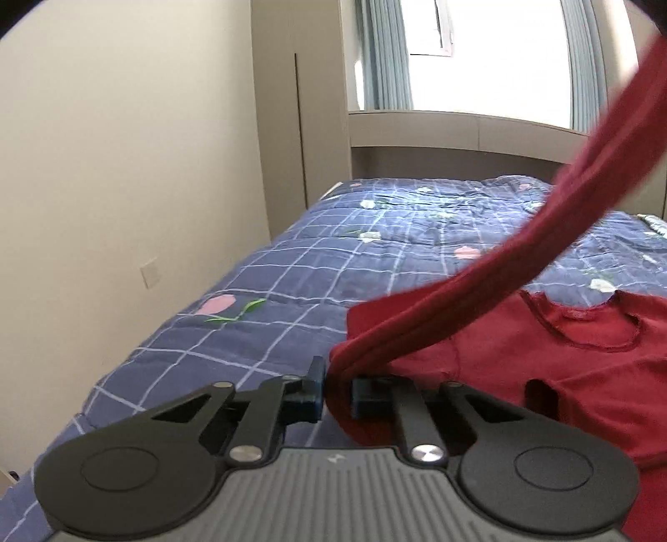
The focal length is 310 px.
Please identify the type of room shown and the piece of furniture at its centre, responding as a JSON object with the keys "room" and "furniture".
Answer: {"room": "bedroom", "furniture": "bed"}
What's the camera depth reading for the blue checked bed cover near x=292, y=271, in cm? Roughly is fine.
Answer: Roughly 40 centimetres from the viewpoint.
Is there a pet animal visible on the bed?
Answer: No, there is no animal visible on the bed.
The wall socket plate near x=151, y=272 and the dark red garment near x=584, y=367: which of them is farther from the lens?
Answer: The wall socket plate.
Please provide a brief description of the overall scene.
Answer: A dark gripper in the foreground holds part of a red garment, the rest of which lies on a bed with a blue checked floral cover. Behind the bed are a beige ledge and a bright window flanked by light blue curtains. A plain pale wall with a small plate mounted on it stands to the left.
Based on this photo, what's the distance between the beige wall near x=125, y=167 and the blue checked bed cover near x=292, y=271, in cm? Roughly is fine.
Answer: Estimated: 90 centimetres.
